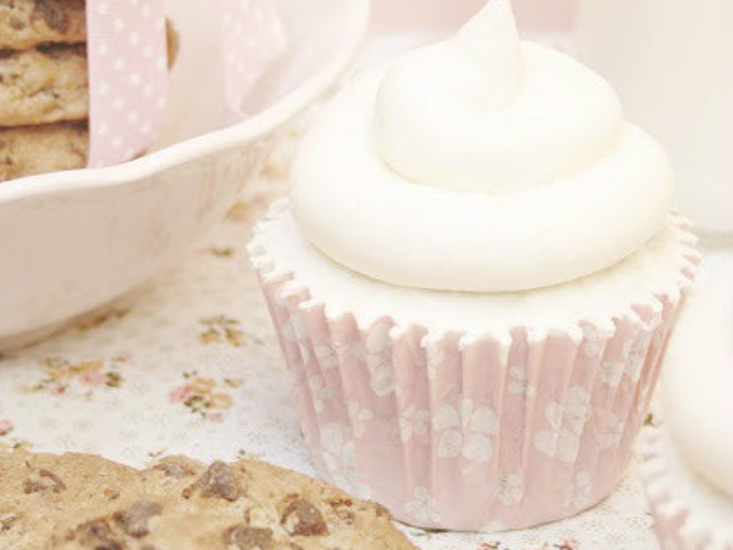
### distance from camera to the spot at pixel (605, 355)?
39.3 cm.

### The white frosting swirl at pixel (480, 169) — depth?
38.8 cm.

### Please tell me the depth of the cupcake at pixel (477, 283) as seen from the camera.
38.5 cm.

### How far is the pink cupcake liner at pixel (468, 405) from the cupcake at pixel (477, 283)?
2.3 cm.

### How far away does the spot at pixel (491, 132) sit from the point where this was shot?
39.0 cm.

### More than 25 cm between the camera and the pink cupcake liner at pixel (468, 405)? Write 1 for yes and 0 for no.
1

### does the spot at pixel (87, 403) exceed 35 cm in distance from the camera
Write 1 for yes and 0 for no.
1

